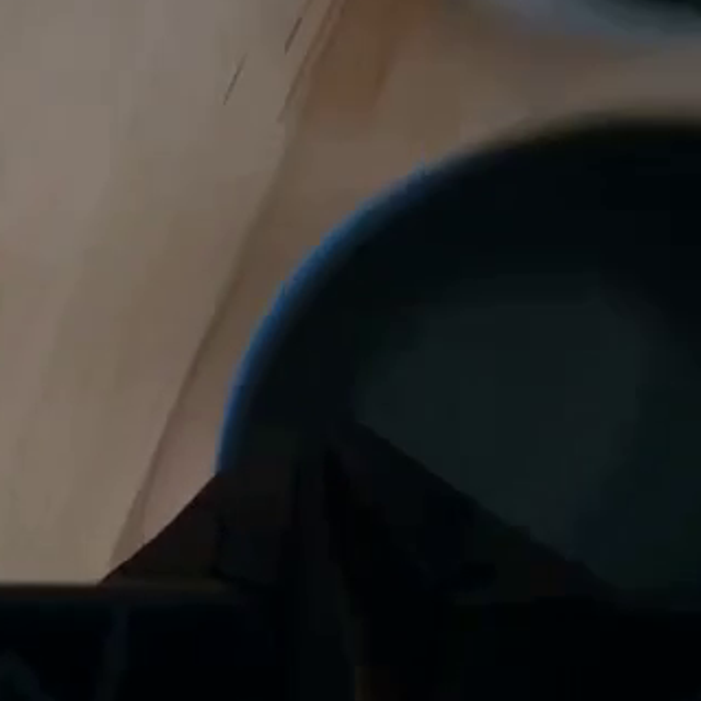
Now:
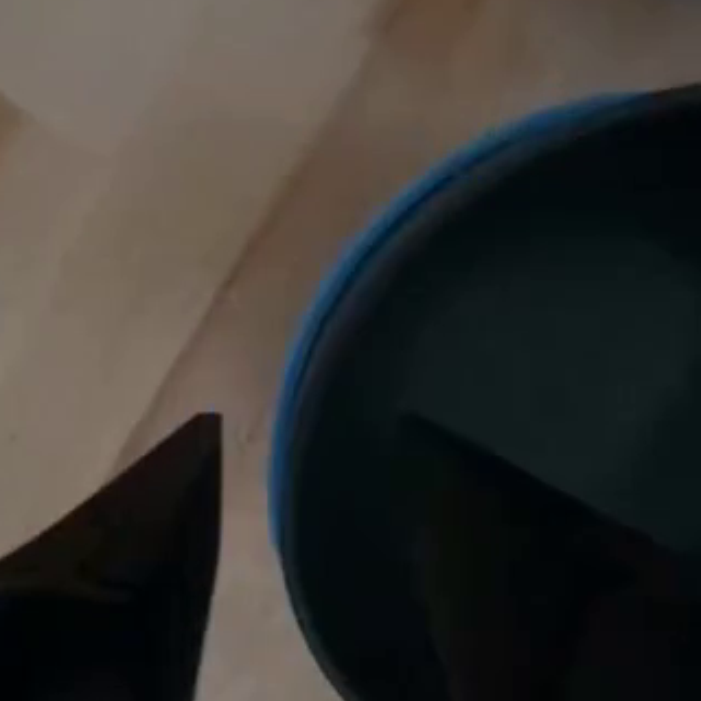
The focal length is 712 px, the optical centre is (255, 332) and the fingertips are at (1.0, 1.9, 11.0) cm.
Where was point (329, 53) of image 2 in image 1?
[253, 145]
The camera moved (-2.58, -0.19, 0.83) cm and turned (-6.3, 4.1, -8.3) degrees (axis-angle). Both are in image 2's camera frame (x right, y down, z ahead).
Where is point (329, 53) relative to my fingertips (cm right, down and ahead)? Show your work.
Match in image 1: (253, 145)
Lens distortion: small
Corrected for the turn = (253, 145) rotated by (6.3, -4.1, 8.3) degrees = (235, 56)
Parallax in x = 235 - 329 = -94 px
Pixels from centre = 235 - 255 = -20 px
Depth = (focal length * move right - pixels from centre * move ahead) / parallax = (712 * (-2.58) - (-20) * 0.83) / (-94) = (-1836.96 - (-16.6)) / (-94) = -1820.36 / (-94) = 19.4 cm
Right of the camera = (x - centre x) * depth / focal length = (329 - 255) * 19.4 / 712 = 2.0 cm
Down from the camera = (y - centre y) * depth / focal length = (53 - 332) * 19.4 / 712 = -7.6 cm
From the fingertips = (right, down, depth) - fingertips = (2.0, -7.6, 19.4) - (1.0, 1.9, 11.0) = (1.0, -9.5, 8.4) cm
Between the fingers? no
